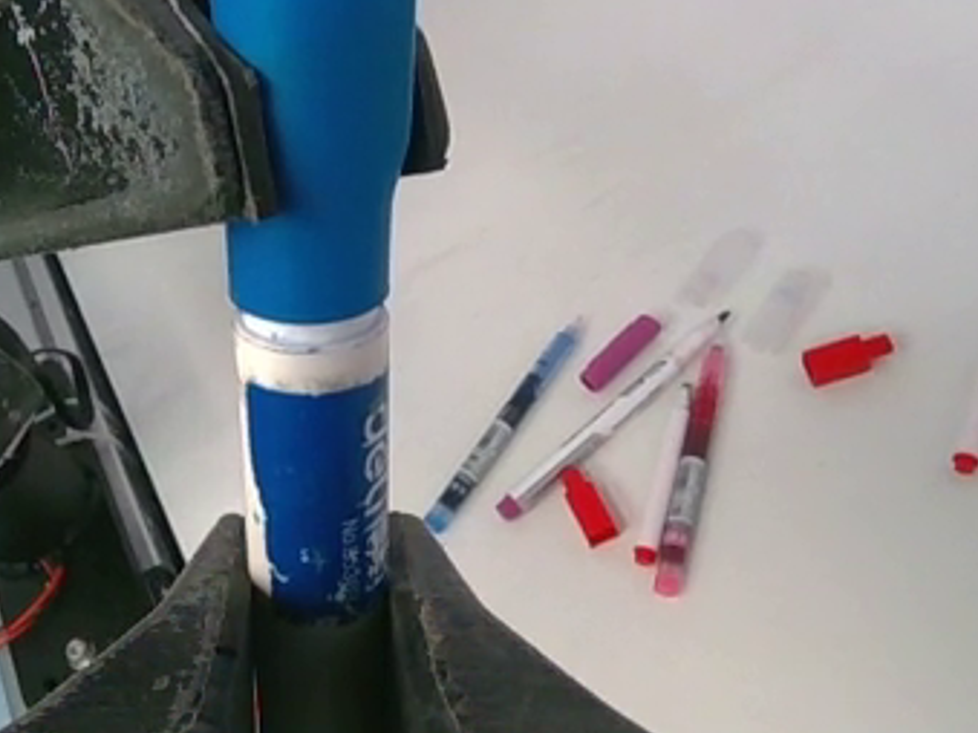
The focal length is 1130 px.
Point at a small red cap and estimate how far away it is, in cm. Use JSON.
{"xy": [835, 359], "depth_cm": 46.0}
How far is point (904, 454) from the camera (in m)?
0.435
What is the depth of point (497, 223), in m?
0.575
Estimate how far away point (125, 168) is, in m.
0.097
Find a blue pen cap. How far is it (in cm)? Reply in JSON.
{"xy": [315, 10], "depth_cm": 8.5}
